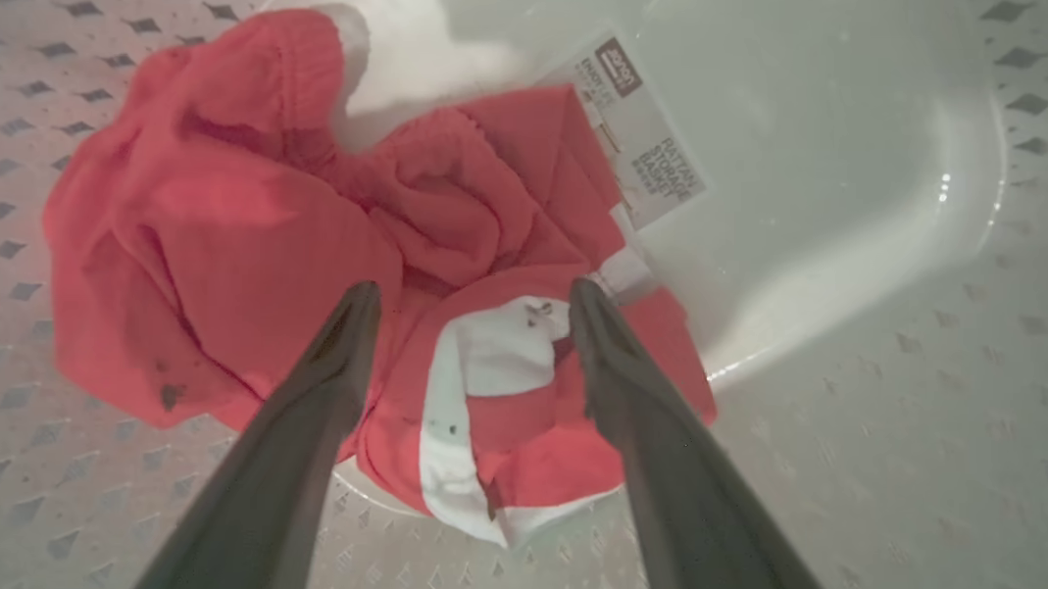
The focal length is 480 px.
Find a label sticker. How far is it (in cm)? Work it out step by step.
Location: (656, 173)
Opposite edges: (575, 54), (676, 207)
Span in pixels = sqrt((676 - 575)^2 + (207 - 54)^2) = 183 px
Actual span: about 6.2 cm
Distance from the camera = focal length * actual span / span in pixels = 480 * 6.2 / 183 = 16.3 cm
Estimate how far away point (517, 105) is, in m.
0.149
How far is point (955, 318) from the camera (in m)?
0.139
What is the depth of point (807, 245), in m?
0.162
